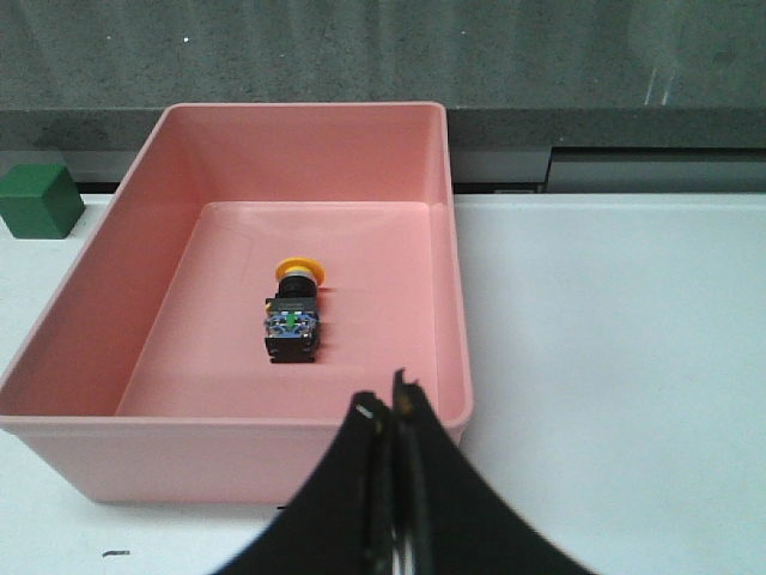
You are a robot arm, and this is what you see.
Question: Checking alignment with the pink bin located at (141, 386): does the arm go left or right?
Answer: left

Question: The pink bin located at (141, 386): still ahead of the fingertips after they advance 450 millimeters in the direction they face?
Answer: nope

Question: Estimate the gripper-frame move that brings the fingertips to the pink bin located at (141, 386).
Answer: 173 millimeters left, 151 millimeters down, 266 millimeters forward

